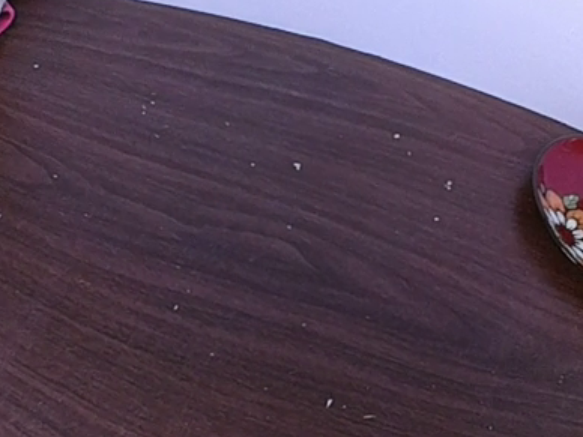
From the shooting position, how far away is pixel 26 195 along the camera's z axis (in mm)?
344

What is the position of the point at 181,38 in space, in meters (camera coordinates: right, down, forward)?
(-0.107, -0.172, 0.461)

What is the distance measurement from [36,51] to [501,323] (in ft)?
1.562

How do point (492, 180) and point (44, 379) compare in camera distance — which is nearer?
point (44, 379)

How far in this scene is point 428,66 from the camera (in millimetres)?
444

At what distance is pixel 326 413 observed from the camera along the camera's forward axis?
0.867 ft

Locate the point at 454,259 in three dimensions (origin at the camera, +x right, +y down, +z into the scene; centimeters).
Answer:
(10.8, 2.6, 32.7)

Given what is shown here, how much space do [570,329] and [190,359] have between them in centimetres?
24.4

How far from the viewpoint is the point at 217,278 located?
1.022ft

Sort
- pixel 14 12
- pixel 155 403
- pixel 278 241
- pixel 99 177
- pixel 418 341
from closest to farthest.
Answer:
pixel 155 403 < pixel 418 341 < pixel 278 241 < pixel 99 177 < pixel 14 12

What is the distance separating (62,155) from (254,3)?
0.759ft

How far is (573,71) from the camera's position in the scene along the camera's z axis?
0.380 metres

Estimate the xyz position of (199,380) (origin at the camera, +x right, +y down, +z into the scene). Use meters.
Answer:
(-0.053, 0.090, 0.273)

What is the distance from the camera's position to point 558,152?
0.368 m

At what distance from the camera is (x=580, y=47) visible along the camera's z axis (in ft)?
1.183

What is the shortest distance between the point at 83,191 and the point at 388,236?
0.714 ft

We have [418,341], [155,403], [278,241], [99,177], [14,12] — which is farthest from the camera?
[14,12]

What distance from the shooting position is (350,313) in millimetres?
301

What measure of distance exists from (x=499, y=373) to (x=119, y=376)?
0.225 m

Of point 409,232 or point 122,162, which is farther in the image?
point 122,162

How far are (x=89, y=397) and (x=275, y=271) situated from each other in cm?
13.7

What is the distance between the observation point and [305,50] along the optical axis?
454mm

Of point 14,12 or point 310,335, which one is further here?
point 14,12
